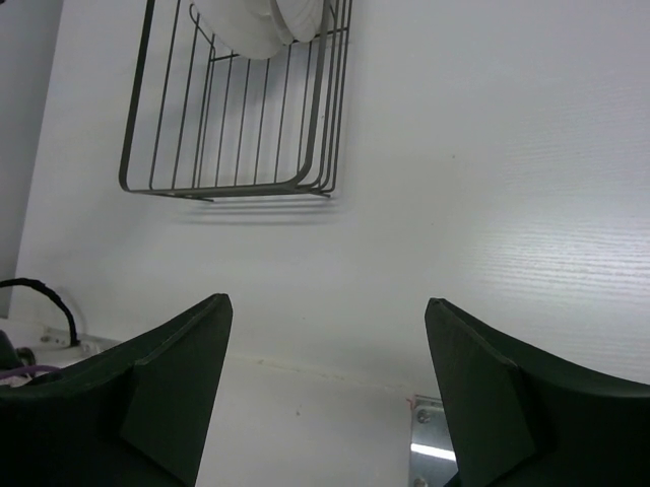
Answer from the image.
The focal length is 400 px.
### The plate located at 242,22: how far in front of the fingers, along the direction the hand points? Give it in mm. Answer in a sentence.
For the fingertips to be even with the plate located at 242,22, the arm must advance 342 mm.

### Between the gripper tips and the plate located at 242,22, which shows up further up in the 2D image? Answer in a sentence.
The plate located at 242,22 is further up in the 2D image.

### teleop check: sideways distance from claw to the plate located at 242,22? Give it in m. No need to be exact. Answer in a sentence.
The side-to-side move that centers the gripper on the plate located at 242,22 is 0.08 m to the left.

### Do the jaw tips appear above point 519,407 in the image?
Yes.

